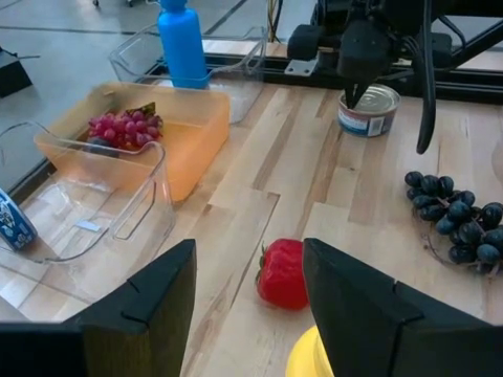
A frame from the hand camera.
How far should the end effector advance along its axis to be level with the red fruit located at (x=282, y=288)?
~16.2 centimeters
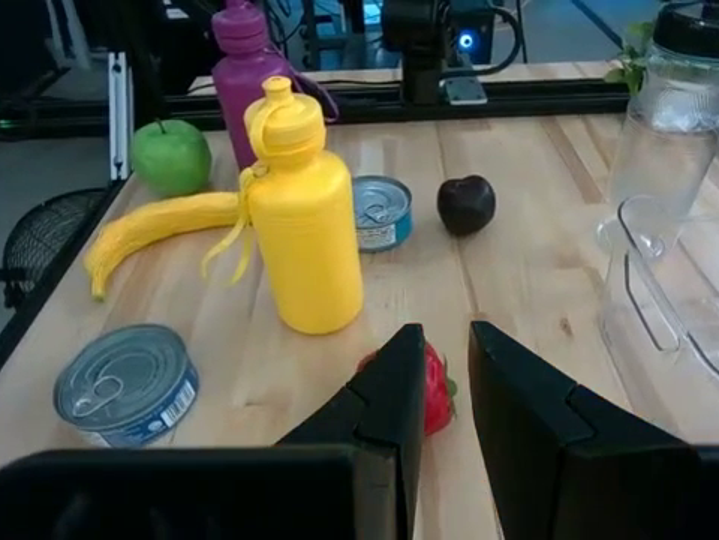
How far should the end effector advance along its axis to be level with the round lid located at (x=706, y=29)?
~26.0 centimeters
